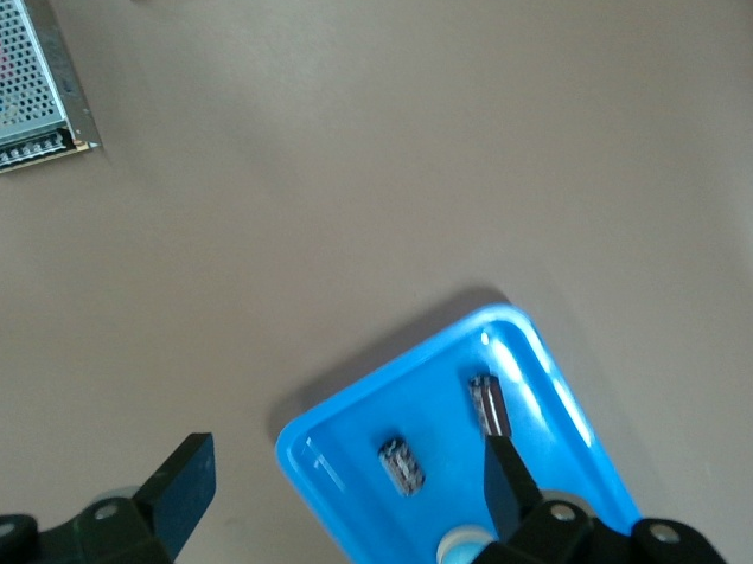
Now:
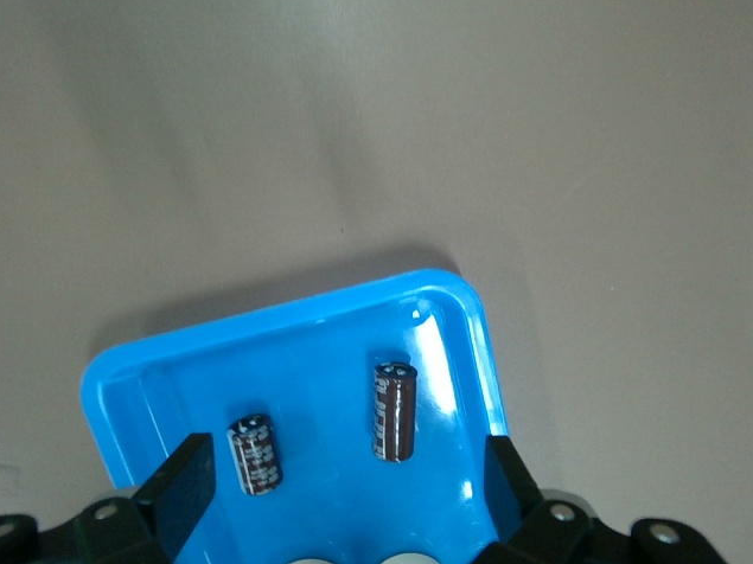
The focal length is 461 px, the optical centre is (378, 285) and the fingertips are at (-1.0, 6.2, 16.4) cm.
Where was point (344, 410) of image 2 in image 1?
[453, 417]
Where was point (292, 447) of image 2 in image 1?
[423, 453]
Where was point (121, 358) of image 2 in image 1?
[299, 428]
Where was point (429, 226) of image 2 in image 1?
[477, 273]
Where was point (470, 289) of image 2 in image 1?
[521, 311]
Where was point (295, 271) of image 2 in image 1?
[392, 332]
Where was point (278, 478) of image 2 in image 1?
[422, 478]
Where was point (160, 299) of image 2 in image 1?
[306, 379]
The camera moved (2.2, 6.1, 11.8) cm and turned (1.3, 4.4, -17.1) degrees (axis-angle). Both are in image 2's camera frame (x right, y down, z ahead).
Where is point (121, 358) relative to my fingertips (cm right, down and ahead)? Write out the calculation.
Match in image 1: (299, 428)
Lens distortion: small
Corrected for the turn = (299, 428) rotated by (-1.3, -4.4, 17.1) degrees = (220, 407)
Shift in x = 220 − 121 = 99 px
Pixels from centre = 220 − 378 = -158 px
Depth = (focal length × move right − pixels from centre × move ahead) ÷ shift = (461 × 2.2 − (-158) × 11.8) ÷ 99 = (1014.2 − (-1864.4)) ÷ 99 = 2878.6 ÷ 99 = 29.1 cm
Right of the camera = (x − centre x) × depth ÷ focal length = (121 − 378) × 29.1 ÷ 461 = -16.2 cm
Down from the camera = (y − centre y) × depth ÷ focal length = (358 − 285) × 29.1 ÷ 461 = 4.6 cm
From the fingertips = (right, down, depth) − fingertips = (-16.2, 4.6, 29.1) − (-1.0, 6.2, 16.4) = (-15.2, -1.6, 12.7) cm
If I closed now, would that point be between the fingertips? no
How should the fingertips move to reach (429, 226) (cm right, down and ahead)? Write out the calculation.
Match in image 1: (477, 273)
Lens distortion: small
Corrected for the turn = (477, 273) rotated by (-1.3, -4.4, 17.1) degrees = (439, 307)
Shift in y = 307 − 226 = 81 px
Pixels from centre = 307 − 285 = 22 px
Depth = (focal length × move down − pixels from centre × move ahead) ÷ shift = (461 × 6.1 − 22 × 11.8) ÷ 81 = (2812.1 − 259.6) ÷ 81 = 2552.5 ÷ 81 = 31.5 cm
Right of the camera = (x − centre x) × depth ÷ focal length = (429 − 378) × 31.5 ÷ 461 = 3.5 cm
Down from the camera = (y − centre y) × depth ÷ focal length = (226 − 285) × 31.5 ÷ 461 = -4.0 cm
From the fingertips = (right, down, depth) − fingertips = (3.5, -4.0, 31.5) − (-1.0, 6.2, 16.4) = (4.5, -10.2, 15.1) cm
If I closed now, would that point be between the fingertips? no
